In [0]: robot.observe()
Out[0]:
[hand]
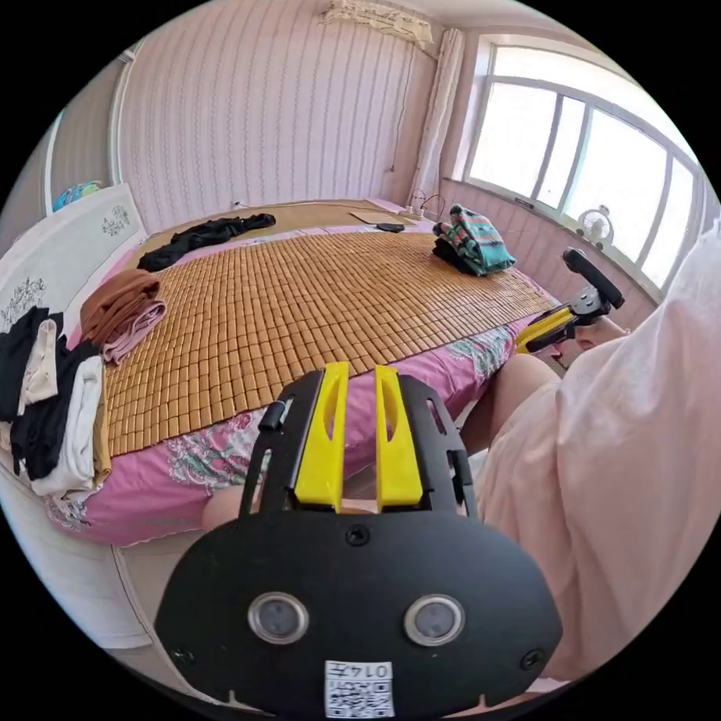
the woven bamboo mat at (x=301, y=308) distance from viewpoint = 495 mm
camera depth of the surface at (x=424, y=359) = 426 mm
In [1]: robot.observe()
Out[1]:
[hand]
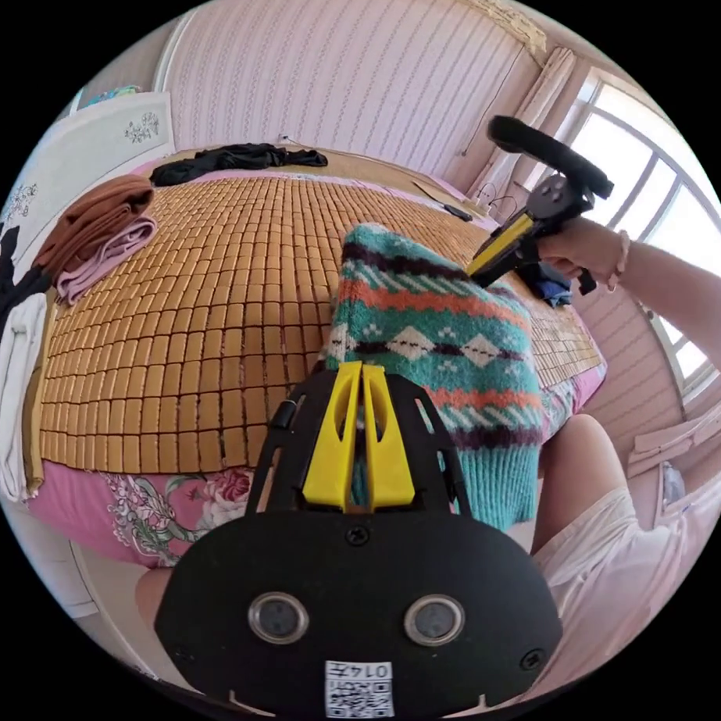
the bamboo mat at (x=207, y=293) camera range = 224 mm
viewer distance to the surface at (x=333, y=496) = 60 mm
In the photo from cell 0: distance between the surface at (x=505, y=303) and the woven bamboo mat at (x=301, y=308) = 649 mm
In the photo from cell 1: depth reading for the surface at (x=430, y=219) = 606 mm
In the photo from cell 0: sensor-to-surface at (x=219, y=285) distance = 541 mm
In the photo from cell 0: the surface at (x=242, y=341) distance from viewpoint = 403 mm
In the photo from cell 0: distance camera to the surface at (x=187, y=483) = 235 mm
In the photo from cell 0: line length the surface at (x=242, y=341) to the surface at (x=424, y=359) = 365 mm
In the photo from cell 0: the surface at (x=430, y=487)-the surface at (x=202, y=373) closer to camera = The surface at (x=430, y=487)
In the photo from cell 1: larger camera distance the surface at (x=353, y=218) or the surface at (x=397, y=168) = The surface at (x=397, y=168)
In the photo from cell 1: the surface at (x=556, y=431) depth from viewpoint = 326 mm
